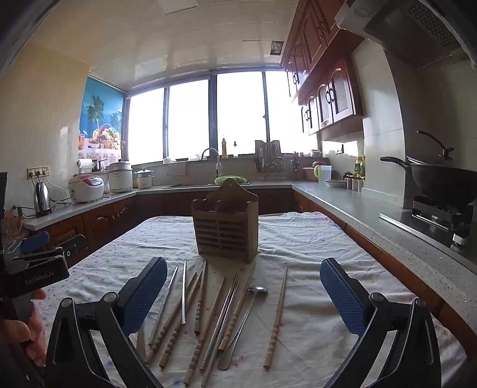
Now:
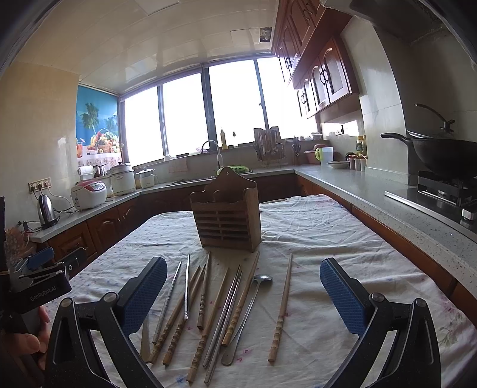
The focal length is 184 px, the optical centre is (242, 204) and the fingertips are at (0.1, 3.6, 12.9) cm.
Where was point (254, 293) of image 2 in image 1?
[250, 302]
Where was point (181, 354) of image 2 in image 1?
[178, 357]
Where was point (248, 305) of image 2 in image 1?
[244, 313]
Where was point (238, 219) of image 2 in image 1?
[237, 230]
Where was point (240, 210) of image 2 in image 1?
[240, 221]
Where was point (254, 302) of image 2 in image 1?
[250, 312]
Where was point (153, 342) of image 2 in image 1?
[149, 344]
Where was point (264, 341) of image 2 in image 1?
[259, 348]
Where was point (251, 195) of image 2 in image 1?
[252, 208]
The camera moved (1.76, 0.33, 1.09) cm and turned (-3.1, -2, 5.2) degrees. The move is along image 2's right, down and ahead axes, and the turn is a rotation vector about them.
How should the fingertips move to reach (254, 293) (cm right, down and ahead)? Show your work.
Match in image 1: (250, 302)
Lens distortion: too large to triangulate
Depth by eye ≈ 26.5 cm
Right of the camera ≈ 2.0 cm
Down from the camera ≈ 13.9 cm
Offset = (right, down, depth) − fingertips = (2.0, 13.9, 26.5) − (0.1, 3.6, 12.9) = (1.9, 10.3, 13.6) cm
Between the fingers? no
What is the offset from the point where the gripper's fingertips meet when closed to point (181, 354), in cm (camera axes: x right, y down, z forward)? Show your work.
Match in image 1: (178, 357)
Lens distortion: too large to triangulate
Depth by eye ≈ 15.7 cm
Right of the camera ≈ -7.3 cm
Down from the camera ≈ 18.1 cm
Offset = (right, down, depth) − fingertips = (-7.3, 18.1, 15.7) − (0.1, 3.6, 12.9) = (-7.4, 14.5, 2.8) cm
Between the fingers? no
